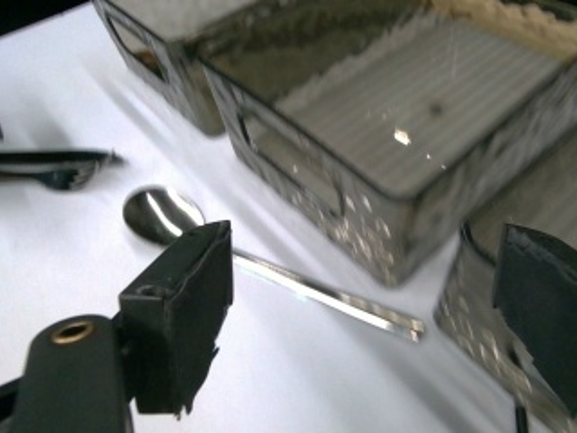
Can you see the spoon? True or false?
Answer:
True.
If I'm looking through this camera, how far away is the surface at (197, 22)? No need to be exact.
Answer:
390 mm.
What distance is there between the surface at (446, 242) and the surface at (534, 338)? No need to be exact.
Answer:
136 mm.
